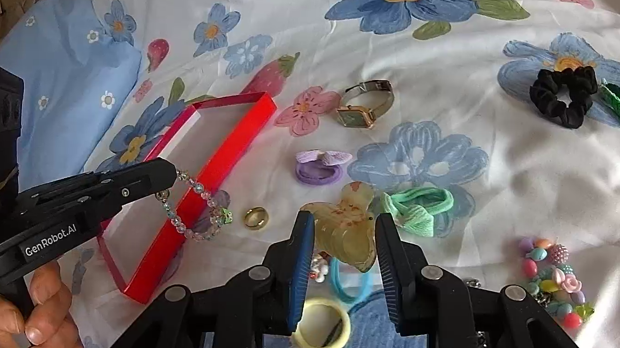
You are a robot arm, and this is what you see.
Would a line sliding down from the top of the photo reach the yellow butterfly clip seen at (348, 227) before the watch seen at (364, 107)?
no
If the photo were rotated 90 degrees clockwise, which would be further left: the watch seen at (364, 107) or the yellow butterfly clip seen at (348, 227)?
the yellow butterfly clip
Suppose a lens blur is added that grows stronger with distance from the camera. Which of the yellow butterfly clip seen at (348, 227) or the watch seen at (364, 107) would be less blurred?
the yellow butterfly clip
